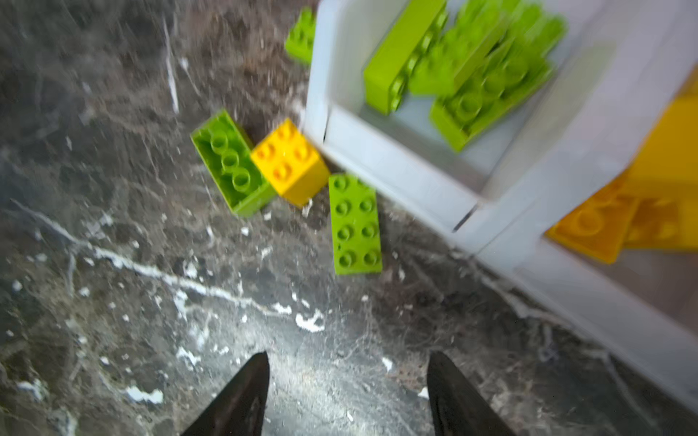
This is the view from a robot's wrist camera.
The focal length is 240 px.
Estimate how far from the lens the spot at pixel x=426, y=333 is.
Approx. 6.2 inches
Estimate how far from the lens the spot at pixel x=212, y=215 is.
Approx. 7.5 inches
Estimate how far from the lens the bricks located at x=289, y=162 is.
Approx. 5.6 inches
